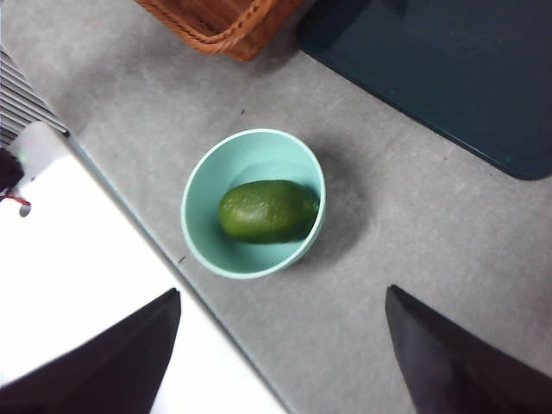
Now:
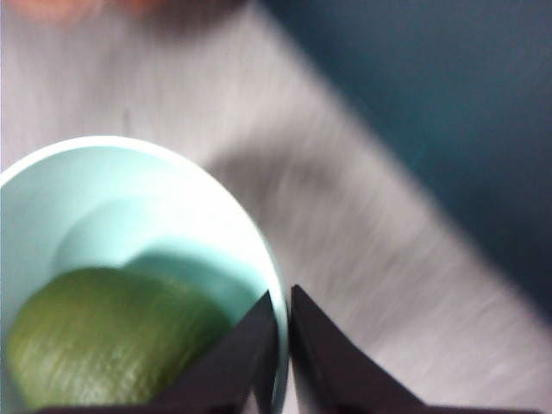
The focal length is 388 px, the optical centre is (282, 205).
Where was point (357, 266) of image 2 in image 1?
[373, 154]
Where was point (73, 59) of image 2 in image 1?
[217, 84]
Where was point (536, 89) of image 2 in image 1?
[455, 48]
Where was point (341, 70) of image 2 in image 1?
[353, 60]
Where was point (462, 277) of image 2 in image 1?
[432, 148]
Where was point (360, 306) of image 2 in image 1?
[377, 174]
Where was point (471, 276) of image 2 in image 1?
[437, 146]
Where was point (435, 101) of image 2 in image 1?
[404, 64]
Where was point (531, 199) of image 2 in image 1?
[462, 99]
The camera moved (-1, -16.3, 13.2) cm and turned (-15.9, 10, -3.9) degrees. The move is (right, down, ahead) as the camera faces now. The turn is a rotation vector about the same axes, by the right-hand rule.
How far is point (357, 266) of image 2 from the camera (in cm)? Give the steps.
Same point in image 1: (373, 154)
Lens distortion: small
With the camera's turn undone = (373, 154) rotated by (15.9, -10, 3.9) degrees = (315, 45)
Parallax in y = 45 - 266 = -221 px
Pixels from centre = 45 - 205 = -160 px
Depth = (focal length * move down - pixels from centre * move ahead) / parallax = (388 * (-16.3) - (-160) * 13.2) / (-221) = (-6324.4 - (-2112)) / (-221) = -4212.4 / (-221) = 19.1 cm
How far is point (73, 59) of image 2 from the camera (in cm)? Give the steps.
Same point in image 1: (217, 84)
Lens distortion: small
With the camera's turn undone = (217, 84) rotated by (15.9, -10, 3.9) degrees = (143, -67)
Parallax in y = -67 - 59 = -126 px
Pixels from centre = -67 - 205 = -272 px
Depth = (focal length * move down - pixels from centre * move ahead) / parallax = (388 * (-16.3) - (-272) * 13.2) / (-126) = (-6324.4 - (-3590.4)) / (-126) = -2734 / (-126) = 21.7 cm
